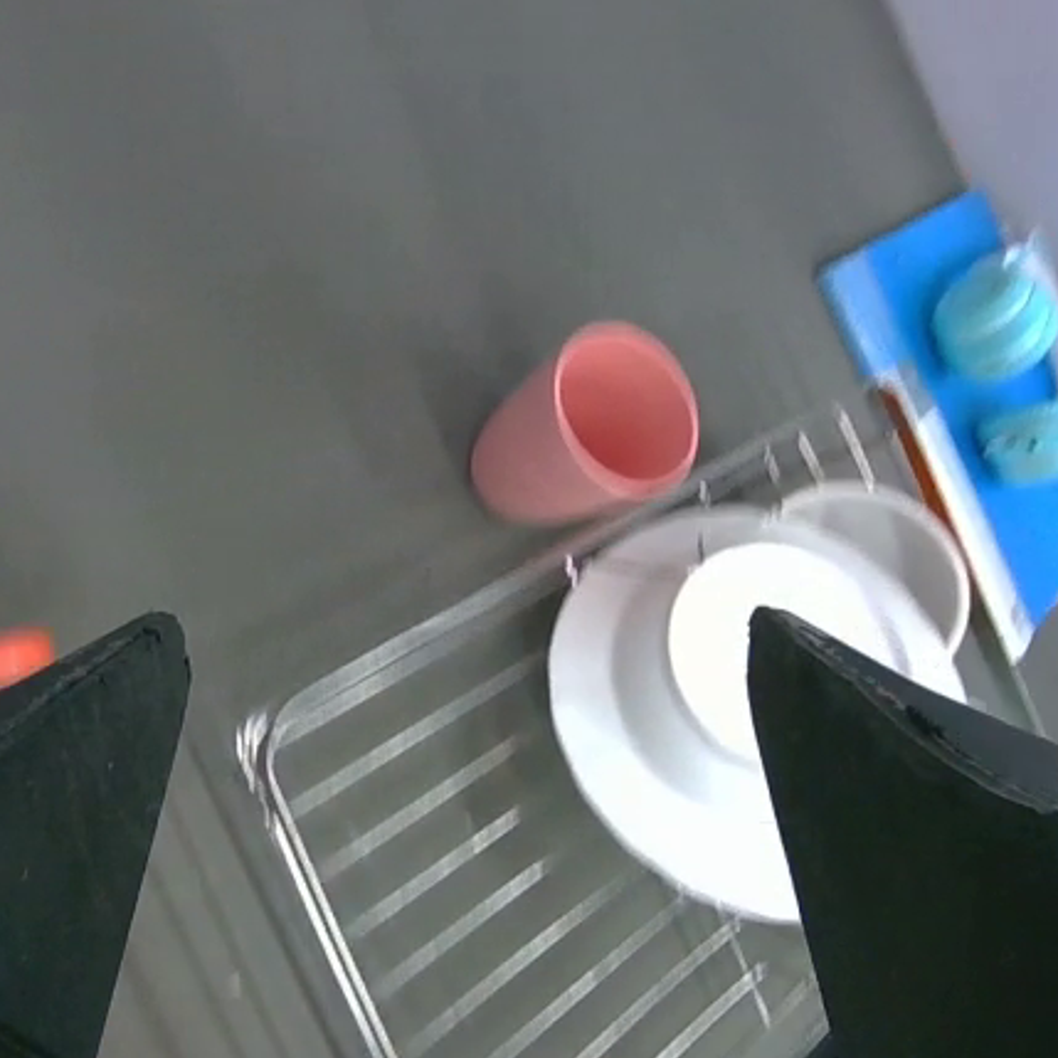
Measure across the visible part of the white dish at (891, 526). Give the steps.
True size ≈ 9.5 cm
Edges: (821, 484), (971, 604)
Apparent size = √((971 - 821)² + (604 - 484)²) = 192 px
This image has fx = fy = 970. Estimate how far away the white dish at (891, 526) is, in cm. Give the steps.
Distance from the camera = focal length · true size / apparent size = 970 · 9.5 / 192 = 48.0 cm
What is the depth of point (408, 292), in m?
0.513
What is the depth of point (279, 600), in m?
0.449
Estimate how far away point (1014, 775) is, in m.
0.082
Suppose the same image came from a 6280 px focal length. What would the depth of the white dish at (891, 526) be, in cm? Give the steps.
Distance from the camera = focal length · true size / apparent size = 6280 · 9.5 / 192 = 310.7 cm
